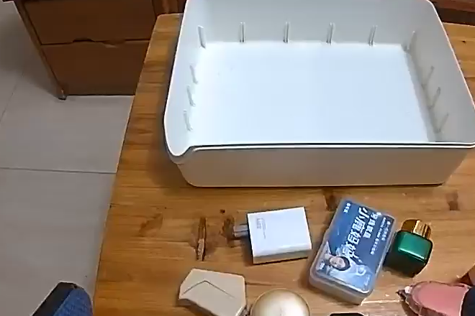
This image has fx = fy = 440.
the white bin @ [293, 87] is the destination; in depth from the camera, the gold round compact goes farther
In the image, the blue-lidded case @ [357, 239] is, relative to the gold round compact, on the right.
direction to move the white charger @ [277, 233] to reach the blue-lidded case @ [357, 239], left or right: right
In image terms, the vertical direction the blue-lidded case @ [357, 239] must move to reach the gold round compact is down.
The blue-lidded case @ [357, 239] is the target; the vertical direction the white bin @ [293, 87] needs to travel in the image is down.
